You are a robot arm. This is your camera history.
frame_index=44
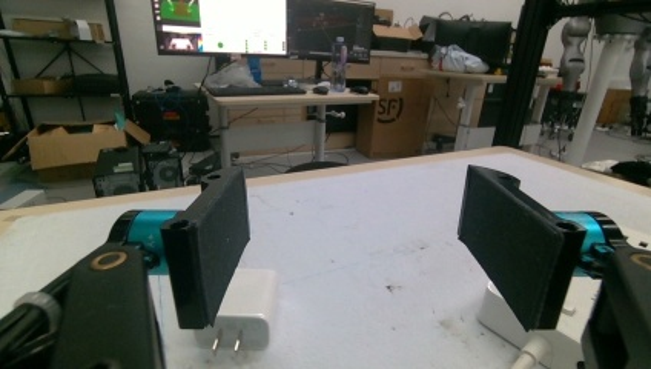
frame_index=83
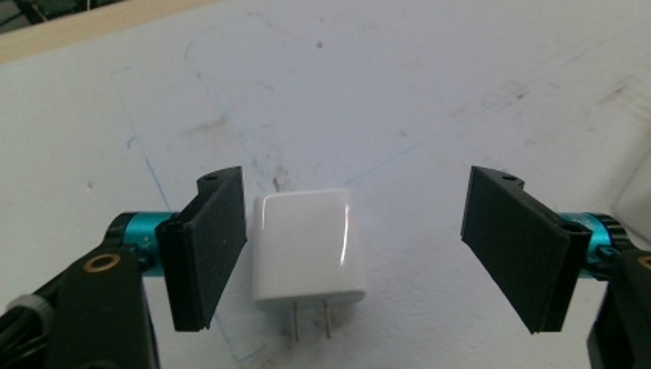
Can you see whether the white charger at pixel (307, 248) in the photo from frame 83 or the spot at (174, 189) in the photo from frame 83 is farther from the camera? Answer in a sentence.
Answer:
Between the spot at (174, 189) in the photo from frame 83 and the white charger at pixel (307, 248) in the photo from frame 83, the one that lies farther from the camera is the spot at (174, 189) in the photo from frame 83.
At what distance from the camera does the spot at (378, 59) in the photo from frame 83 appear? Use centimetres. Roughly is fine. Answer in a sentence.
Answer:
From where the picture was taken, the spot at (378, 59) in the photo from frame 83 is about 25 cm away.
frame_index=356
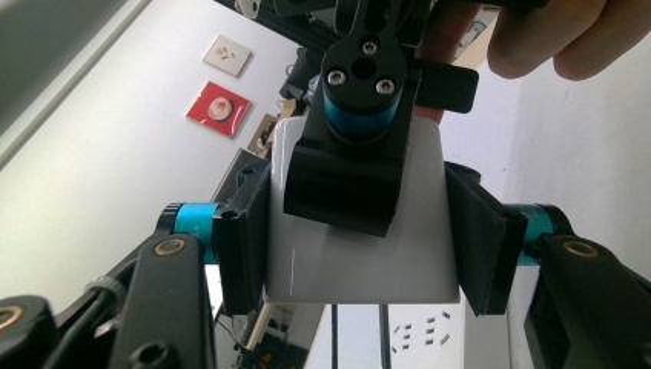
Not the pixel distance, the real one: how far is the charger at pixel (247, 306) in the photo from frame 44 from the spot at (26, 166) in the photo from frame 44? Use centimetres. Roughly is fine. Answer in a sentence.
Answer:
The estimated distance from the spot at (26, 166) in the photo from frame 44 to the charger at pixel (247, 306) in the photo from frame 44 is 290 cm.
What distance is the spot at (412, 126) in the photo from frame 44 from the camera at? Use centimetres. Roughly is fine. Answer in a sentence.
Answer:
The scene depth at the spot at (412, 126) in the photo from frame 44 is 282 cm.
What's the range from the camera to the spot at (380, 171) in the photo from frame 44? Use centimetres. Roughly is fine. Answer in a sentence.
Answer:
Measured from the camera, the spot at (380, 171) in the photo from frame 44 is 54 cm away.
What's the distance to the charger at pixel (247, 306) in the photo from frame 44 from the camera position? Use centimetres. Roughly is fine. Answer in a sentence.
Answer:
From where the picture was taken, the charger at pixel (247, 306) in the photo from frame 44 is about 21 cm away.
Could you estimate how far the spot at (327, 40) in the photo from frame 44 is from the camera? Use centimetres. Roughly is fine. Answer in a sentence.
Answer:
The spot at (327, 40) in the photo from frame 44 appears at a camera distance of 181 cm.
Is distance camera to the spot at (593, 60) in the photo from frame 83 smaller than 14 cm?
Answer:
No.
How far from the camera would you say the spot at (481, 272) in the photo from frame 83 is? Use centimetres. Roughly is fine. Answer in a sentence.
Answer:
From where the picture was taken, the spot at (481, 272) in the photo from frame 83 is about 17 cm away.
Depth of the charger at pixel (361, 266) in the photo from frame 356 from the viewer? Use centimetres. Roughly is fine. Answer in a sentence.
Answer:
The charger at pixel (361, 266) in the photo from frame 356 lies at roughly 9 cm from the camera.
